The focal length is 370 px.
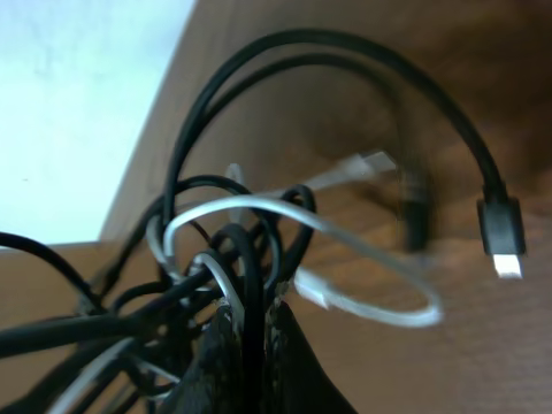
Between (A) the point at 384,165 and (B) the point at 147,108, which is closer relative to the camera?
(A) the point at 384,165

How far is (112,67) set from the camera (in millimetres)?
453

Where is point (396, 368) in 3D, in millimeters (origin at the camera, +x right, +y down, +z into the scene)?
(65, 88, 209)

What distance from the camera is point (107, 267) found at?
33.59 inches

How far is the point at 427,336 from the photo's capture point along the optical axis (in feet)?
0.636

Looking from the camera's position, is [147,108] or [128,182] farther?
[128,182]

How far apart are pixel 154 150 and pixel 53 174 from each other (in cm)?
23.8

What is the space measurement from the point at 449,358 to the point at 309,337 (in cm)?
10.4

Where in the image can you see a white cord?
[327,225]

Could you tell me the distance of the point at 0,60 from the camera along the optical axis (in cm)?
39.5

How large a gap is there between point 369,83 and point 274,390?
0.194m

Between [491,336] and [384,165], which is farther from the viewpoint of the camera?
[384,165]

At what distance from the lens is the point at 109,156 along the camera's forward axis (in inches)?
24.92

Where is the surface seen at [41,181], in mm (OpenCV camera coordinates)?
(-427, -47, 644)

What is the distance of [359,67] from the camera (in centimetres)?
22.3

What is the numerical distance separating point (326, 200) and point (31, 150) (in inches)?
20.63

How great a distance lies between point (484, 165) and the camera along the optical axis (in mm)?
164

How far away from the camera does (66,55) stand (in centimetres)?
41.6
